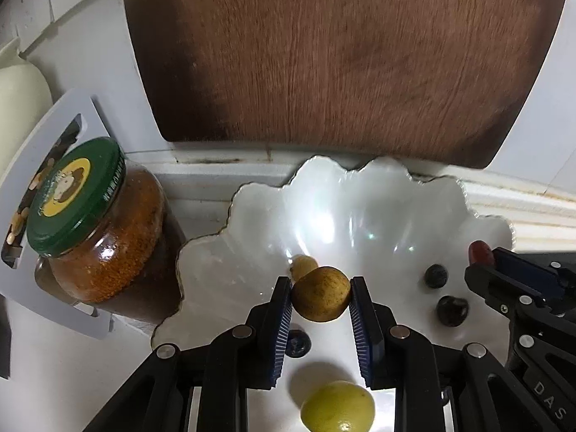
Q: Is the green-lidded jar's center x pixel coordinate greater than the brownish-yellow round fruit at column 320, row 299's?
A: no
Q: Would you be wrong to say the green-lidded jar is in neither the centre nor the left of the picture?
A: yes
